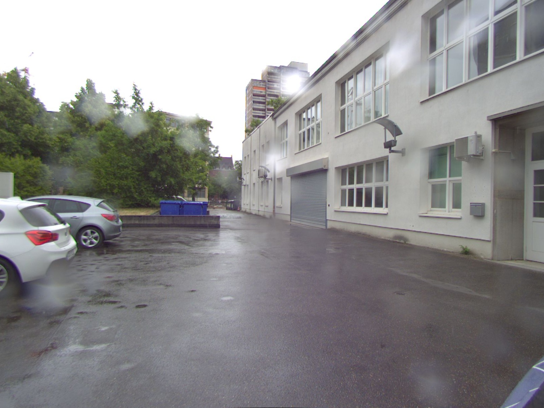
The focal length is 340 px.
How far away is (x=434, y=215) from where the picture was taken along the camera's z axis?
10548 millimetres

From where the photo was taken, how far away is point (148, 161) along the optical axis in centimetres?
2534

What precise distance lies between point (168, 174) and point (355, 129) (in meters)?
17.7

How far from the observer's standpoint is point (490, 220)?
28.2ft

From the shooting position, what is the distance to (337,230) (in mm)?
16035

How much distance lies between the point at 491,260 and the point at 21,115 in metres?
39.4

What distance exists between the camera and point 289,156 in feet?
81.4

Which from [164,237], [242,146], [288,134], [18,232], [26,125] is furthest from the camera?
[242,146]

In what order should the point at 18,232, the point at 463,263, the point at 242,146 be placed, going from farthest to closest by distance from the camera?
the point at 242,146 > the point at 463,263 > the point at 18,232

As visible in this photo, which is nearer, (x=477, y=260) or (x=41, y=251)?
(x=41, y=251)

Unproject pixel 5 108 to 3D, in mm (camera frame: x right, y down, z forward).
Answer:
(-25505, -8796, 32200)

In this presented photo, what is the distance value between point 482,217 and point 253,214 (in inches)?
1012

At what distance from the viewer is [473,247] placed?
9120 millimetres

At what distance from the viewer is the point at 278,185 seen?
2838 centimetres

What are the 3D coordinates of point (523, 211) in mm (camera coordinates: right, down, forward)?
(6367, 197, 8531)

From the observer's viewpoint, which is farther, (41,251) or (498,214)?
(498,214)

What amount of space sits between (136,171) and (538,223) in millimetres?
22889

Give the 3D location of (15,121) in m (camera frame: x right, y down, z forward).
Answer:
(-24.61, -7.58, 32.29)

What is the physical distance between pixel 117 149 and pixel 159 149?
11.6 ft

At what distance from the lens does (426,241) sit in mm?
10908

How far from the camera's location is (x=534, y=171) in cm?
836

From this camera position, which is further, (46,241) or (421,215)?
(421,215)

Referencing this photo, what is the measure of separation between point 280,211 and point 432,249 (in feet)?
57.9
